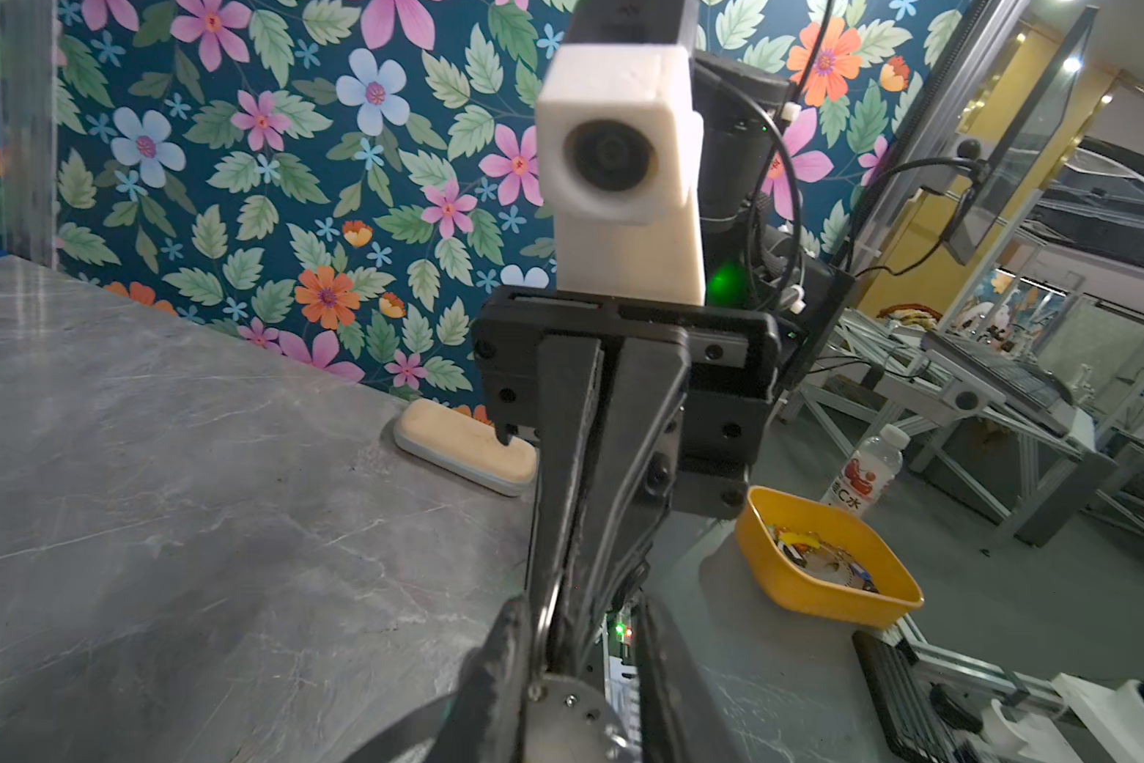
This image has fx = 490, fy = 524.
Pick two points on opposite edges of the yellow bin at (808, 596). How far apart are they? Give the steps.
True size ≈ 26.5 cm
Opposite edges: (736, 536), (920, 590)
Size in the image = √((920 - 736)² + (590 - 536)²) = 192 px
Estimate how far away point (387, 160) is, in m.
0.636
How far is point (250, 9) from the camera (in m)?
0.570
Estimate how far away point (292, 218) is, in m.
0.660
